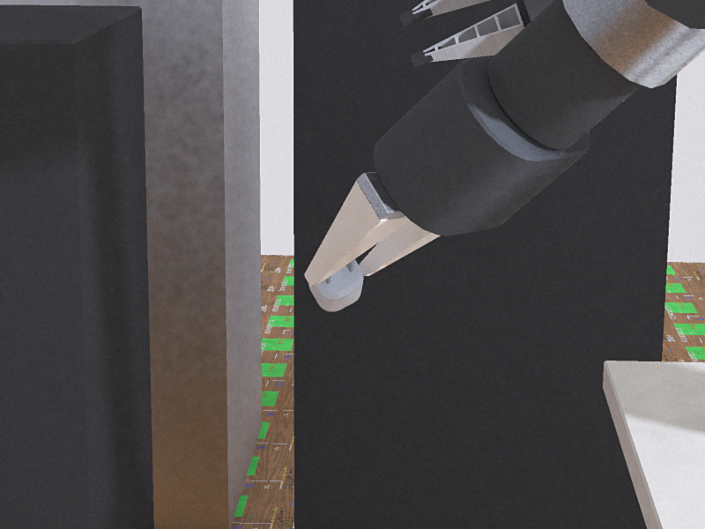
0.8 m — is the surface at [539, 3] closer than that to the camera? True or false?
false
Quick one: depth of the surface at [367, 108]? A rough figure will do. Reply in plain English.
The depth is 2.4 m.
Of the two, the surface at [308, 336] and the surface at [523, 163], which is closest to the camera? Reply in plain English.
The nearer one is the surface at [523, 163].
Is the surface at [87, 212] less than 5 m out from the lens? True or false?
true
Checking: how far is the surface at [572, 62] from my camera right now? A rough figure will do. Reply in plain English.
0.7 m.
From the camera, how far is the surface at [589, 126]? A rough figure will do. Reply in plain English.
I'd estimate 0.7 m.
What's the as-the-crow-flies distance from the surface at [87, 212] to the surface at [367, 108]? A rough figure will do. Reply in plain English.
Around 0.6 m.
